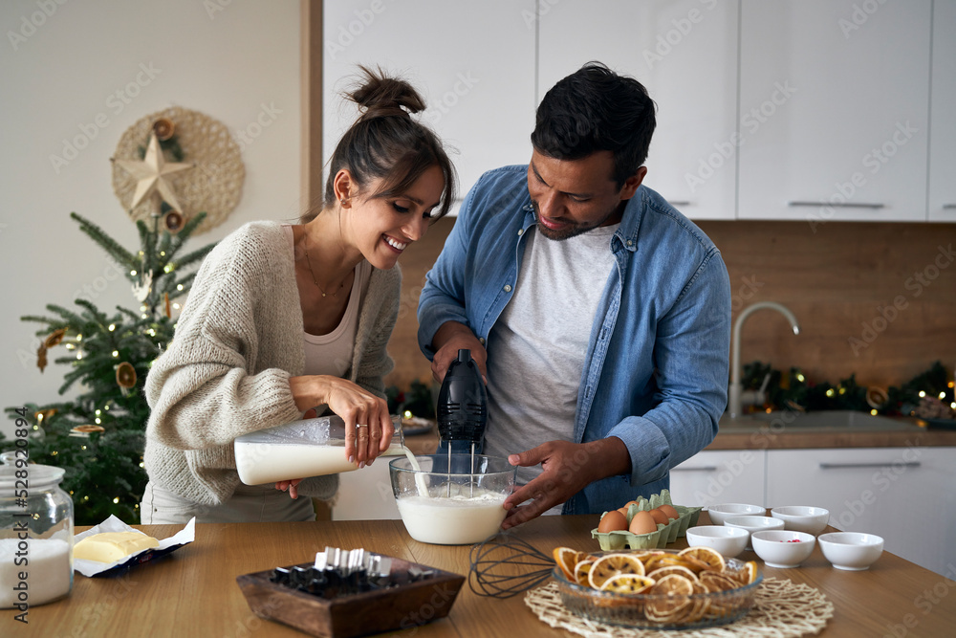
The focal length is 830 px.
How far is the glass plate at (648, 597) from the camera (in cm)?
91.8
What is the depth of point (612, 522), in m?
1.23
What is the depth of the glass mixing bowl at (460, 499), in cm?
123.7
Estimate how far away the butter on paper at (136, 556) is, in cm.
114.4
